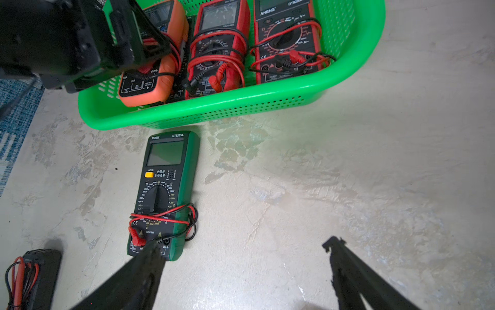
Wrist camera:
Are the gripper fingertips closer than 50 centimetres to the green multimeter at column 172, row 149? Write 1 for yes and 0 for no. 1
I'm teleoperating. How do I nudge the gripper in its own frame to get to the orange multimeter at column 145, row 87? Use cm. The TCP reaches the orange multimeter at column 145, row 87 after a tool-frame translation of 14 centimetres left, 6 centimetres up and 19 centimetres forward.
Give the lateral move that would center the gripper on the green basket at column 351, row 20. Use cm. Looks like 10 centimetres right.
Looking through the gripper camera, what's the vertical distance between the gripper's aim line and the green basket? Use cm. Just 12 centimetres up.
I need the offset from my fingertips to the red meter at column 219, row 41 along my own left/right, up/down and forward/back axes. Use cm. Move 4 centimetres left, 11 centimetres up and 22 centimetres forward.
